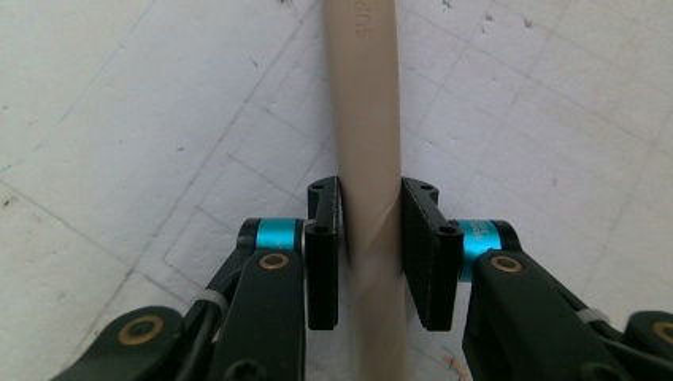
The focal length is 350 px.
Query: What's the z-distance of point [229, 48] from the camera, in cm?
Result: 12.2 cm
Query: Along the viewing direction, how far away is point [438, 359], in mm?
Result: 106 mm
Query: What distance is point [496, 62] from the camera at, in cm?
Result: 12.1 cm
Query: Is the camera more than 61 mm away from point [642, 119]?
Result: yes
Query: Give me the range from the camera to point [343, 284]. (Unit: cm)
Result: 9.6 cm
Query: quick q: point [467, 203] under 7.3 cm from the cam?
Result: no
